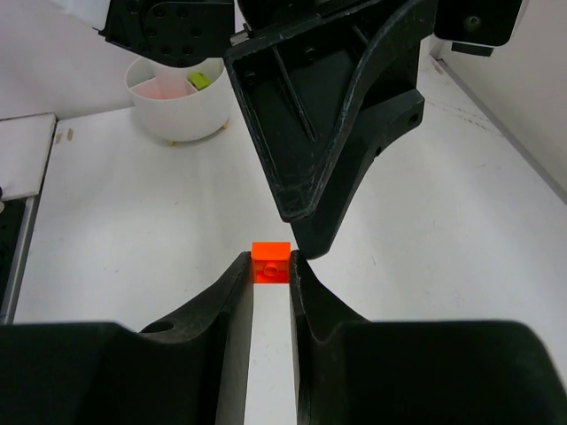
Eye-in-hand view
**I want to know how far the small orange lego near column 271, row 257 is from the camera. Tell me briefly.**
138 mm from the camera.

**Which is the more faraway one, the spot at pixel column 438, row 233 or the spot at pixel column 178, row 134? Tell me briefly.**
Farther: the spot at pixel column 178, row 134

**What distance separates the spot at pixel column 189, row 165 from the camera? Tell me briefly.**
Estimated at 524 mm.

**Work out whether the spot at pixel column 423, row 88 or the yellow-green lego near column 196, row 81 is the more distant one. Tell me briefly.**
The more distant is the spot at pixel column 423, row 88.

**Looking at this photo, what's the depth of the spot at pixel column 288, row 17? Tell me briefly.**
The spot at pixel column 288, row 17 sits about 188 mm away.

